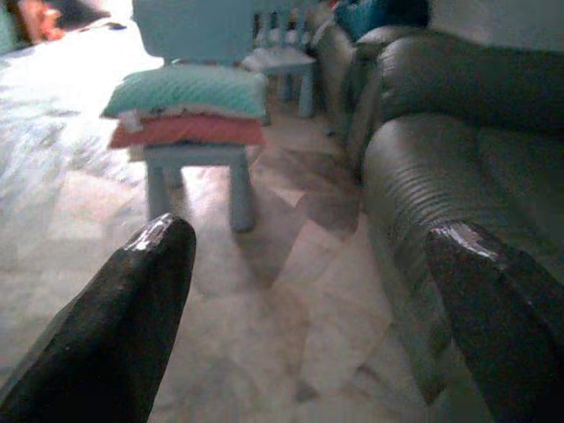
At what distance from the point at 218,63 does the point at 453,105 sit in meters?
0.73

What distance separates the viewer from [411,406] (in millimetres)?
830

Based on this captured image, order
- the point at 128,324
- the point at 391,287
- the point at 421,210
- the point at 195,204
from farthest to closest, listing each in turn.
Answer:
1. the point at 195,204
2. the point at 391,287
3. the point at 421,210
4. the point at 128,324

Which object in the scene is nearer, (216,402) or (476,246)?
(476,246)

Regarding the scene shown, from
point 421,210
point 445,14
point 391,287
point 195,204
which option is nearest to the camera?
point 421,210

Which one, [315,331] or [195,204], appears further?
[195,204]

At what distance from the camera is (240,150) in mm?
1063

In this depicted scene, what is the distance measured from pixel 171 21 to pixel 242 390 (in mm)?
1052

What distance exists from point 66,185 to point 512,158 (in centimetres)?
148.0

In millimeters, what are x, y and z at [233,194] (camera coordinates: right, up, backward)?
(-158, 45, -1159)

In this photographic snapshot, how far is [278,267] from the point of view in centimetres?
110.9

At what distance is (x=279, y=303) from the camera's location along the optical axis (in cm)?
100.8

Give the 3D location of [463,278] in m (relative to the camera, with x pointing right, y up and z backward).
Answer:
(0.042, -0.016, -0.083)

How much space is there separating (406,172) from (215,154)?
0.54 meters

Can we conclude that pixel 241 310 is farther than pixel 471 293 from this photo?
Yes

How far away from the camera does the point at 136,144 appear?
1023mm

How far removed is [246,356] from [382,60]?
2.811 ft

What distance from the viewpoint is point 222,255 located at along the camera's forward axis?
114.2 centimetres

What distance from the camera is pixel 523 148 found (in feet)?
2.95

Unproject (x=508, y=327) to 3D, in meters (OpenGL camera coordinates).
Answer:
(0.044, -0.023, -0.070)

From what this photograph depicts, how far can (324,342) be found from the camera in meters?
0.93

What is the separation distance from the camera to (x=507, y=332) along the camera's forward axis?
2.77 inches
